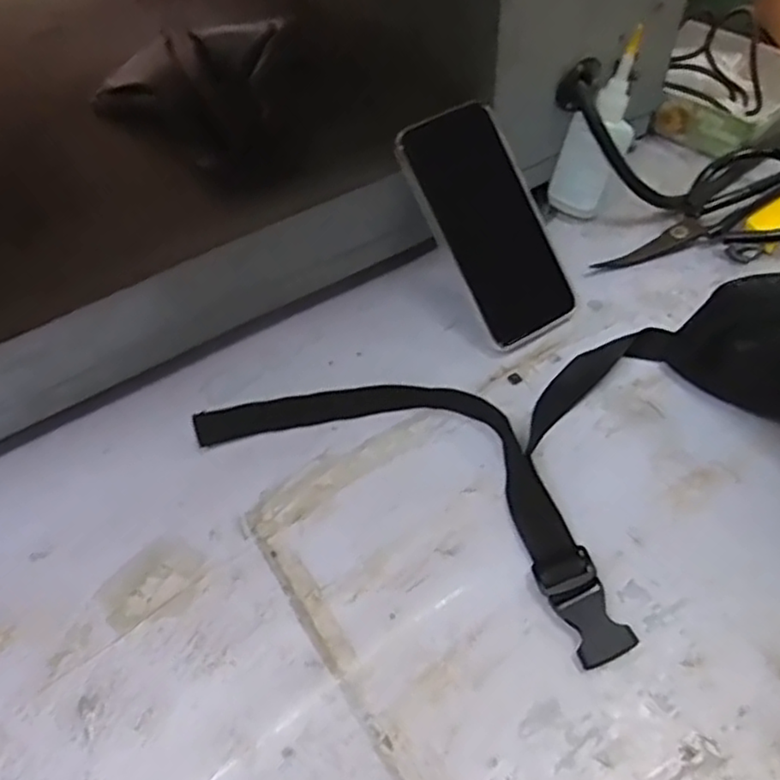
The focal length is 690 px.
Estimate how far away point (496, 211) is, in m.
0.469
